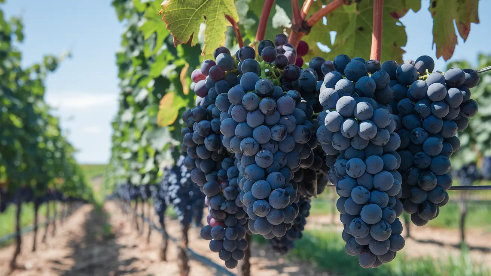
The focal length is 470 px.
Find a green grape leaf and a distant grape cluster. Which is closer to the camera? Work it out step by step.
Green grape leaf: at (170, 108), depth ~ 108.4 cm
Distant grape cluster: at (181, 192), depth ~ 141.2 cm
Depths: 108.4 < 141.2
Closer: green grape leaf
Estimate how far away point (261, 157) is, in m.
0.729
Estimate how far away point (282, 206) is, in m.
0.720
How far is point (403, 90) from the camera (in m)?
0.739
